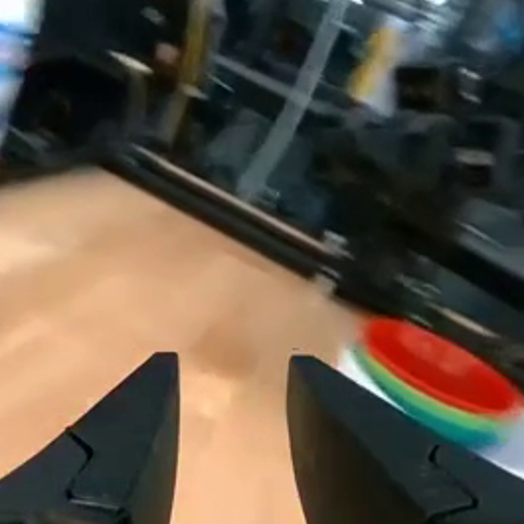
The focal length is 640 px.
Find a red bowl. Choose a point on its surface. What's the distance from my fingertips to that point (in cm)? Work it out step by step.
Where the fingertips would meet: at (231, 382), depth ~ 11.0 cm
Red bowl: at (432, 364), depth ~ 43.7 cm
Ahead = object depth - fingertip depth = 43.7 - 11.0 = 32.7 cm
Right of the fingertips ~ 16.8 cm
Down from the fingertips ~ 4.6 cm
Distance = sqrt(ahead**2 + right**2 + down**2) = sqrt(32.7**2 + 16.8**2 + 4.6**2) = 37.0 cm
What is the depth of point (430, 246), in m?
0.700
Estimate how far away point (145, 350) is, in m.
0.459
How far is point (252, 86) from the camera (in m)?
1.199
